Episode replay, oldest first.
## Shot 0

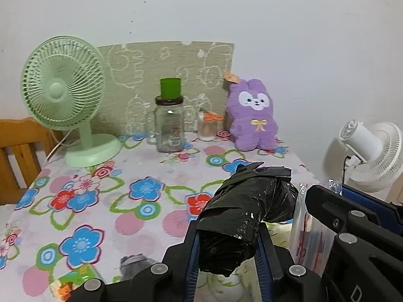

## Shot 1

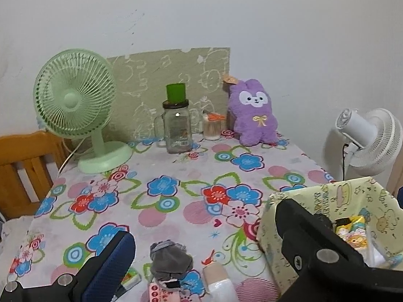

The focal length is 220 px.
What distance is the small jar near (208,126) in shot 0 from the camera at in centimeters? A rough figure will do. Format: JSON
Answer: {"value_cm": 62}
